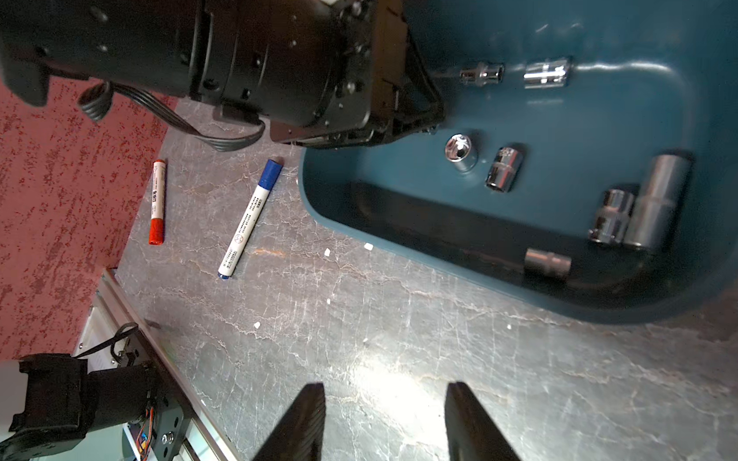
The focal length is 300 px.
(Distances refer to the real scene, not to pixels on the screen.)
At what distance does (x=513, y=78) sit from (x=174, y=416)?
1.593 ft

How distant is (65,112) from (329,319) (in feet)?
1.932

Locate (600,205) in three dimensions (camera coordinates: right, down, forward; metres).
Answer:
(0.141, -0.014, 0.176)

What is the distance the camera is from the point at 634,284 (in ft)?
0.519

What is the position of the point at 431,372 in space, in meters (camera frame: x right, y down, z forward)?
(0.046, 0.097, 0.215)

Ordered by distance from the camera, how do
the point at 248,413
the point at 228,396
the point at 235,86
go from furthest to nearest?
the point at 228,396, the point at 248,413, the point at 235,86

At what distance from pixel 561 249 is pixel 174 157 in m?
0.589

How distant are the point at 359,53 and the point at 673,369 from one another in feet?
0.707

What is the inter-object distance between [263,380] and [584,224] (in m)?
0.309

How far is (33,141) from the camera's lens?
49.9 cm

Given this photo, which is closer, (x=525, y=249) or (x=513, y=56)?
(x=525, y=249)

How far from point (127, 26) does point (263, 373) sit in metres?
0.289

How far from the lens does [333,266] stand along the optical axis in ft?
0.938

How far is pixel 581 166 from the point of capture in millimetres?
185

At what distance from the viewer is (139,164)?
0.605 meters

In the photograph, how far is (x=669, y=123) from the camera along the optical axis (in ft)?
0.539

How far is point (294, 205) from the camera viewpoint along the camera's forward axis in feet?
1.097

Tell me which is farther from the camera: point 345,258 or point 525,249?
point 345,258

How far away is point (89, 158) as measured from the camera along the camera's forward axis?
55.3 cm

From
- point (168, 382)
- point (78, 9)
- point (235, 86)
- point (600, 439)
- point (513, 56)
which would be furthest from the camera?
point (168, 382)

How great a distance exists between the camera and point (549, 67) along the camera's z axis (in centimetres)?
19.6

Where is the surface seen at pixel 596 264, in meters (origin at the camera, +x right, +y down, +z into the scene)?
(0.136, 0.019, 0.172)

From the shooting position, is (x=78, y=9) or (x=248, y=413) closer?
(x=78, y=9)
